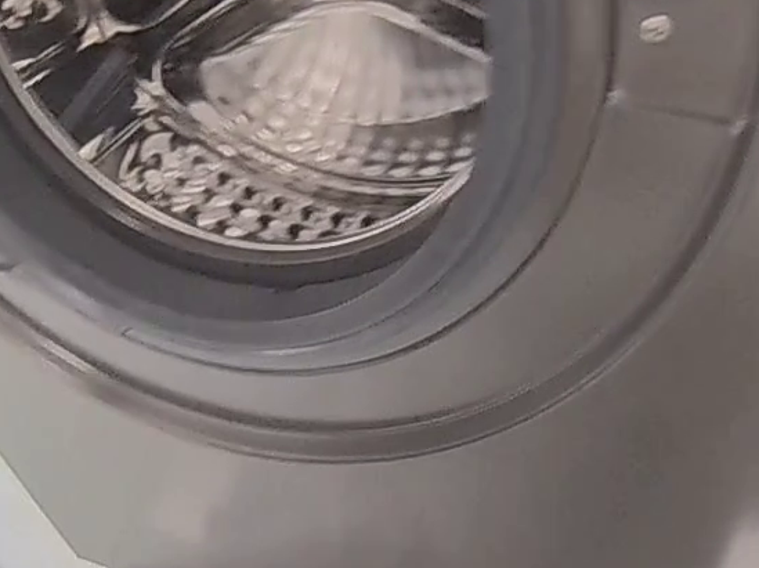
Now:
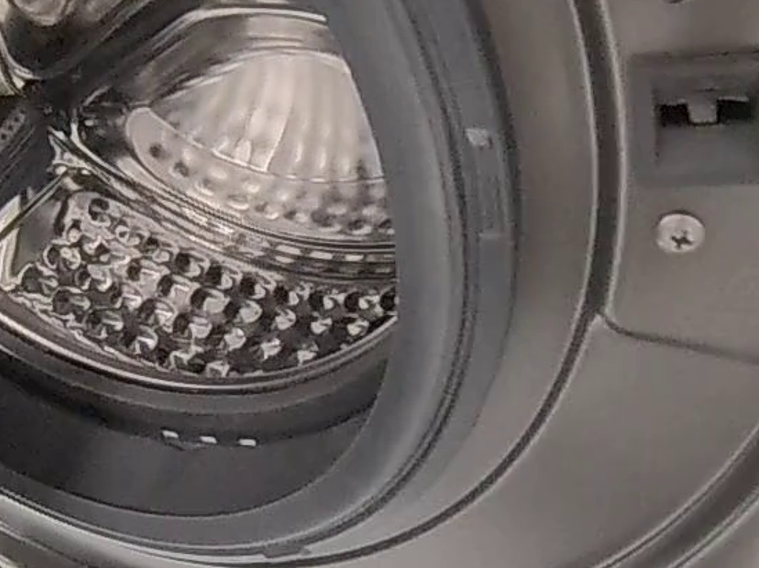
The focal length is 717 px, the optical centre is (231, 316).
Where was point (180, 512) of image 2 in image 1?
[295, 318]
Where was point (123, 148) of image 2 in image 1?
[198, 93]
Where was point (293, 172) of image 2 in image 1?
[347, 117]
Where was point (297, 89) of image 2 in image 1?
[353, 49]
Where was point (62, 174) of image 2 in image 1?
[144, 115]
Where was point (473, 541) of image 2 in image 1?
[532, 297]
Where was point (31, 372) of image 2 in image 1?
[149, 240]
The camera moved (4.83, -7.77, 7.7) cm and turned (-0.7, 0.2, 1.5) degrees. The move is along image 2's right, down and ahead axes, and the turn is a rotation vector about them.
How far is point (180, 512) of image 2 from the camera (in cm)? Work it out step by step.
In image 1: (295, 318)
Lens distortion: small
Corrected for the turn = (295, 318) rotated by (0.7, -0.2, -1.5) degrees = (292, 308)
Shift in y = 308 - 512 = -204 px
Pixels from centre = 308 - 316 = -8 px
Depth = (focal length * move down - pixels from centre * move ahead) / shift = (717 * (-7.77) - (-8) * 7.7) / (-204) = (-5571.09 - (-61.6)) / (-204) = -5509.49 / (-204) = 27.0 cm
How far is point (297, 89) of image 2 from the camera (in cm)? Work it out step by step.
In image 1: (353, 49)
Lens distortion: too large to triangulate
Depth: about 45.6 cm
